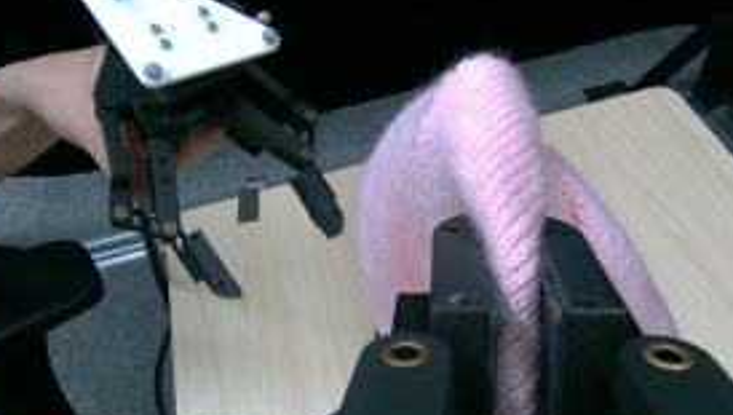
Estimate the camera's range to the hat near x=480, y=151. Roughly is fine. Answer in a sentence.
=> The hat near x=480, y=151 sits about 96 millimeters away.
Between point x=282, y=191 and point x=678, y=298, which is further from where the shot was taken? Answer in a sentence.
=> My answer is point x=282, y=191.
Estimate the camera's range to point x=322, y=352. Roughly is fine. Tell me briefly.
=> Depth: 515 millimeters.
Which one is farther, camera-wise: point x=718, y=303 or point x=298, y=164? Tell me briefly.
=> Probably point x=718, y=303.
